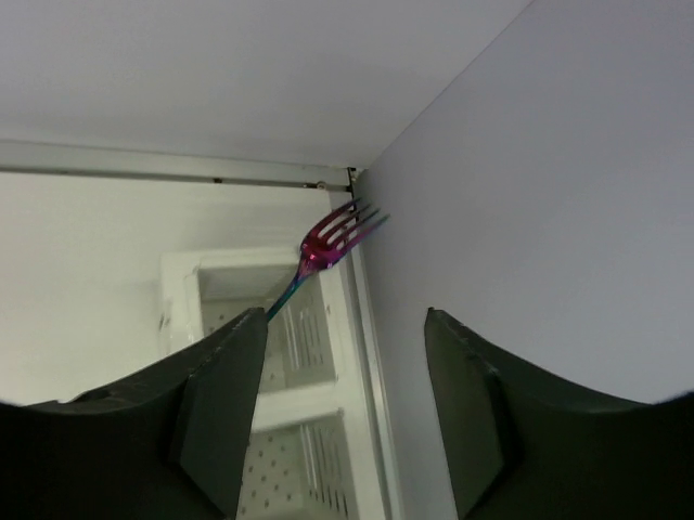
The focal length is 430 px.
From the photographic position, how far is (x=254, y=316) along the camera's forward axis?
13.3 cm

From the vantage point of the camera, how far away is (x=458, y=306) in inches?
14.36

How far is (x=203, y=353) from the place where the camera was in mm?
100

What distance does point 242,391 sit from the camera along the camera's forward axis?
0.12 metres

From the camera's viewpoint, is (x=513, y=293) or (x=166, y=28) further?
(x=513, y=293)

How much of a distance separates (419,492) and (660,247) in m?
0.31

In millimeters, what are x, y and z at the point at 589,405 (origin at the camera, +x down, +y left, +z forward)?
(22, -36, 62)

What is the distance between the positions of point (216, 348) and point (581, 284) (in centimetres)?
24.3

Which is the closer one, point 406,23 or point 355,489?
point 355,489

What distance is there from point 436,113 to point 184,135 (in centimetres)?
22.6

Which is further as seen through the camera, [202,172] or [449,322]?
[202,172]

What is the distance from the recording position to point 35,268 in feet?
1.04

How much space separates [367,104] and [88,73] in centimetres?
21.5

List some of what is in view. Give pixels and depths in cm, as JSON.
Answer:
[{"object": "white container", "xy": [316, 406], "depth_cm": 24.4}, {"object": "side wall", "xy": [564, 217], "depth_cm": 27.6}]

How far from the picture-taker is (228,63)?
304mm

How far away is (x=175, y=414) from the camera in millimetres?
73

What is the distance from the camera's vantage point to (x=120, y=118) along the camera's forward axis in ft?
1.13

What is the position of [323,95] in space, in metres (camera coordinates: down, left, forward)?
(-0.136, 0.016, 0.356)
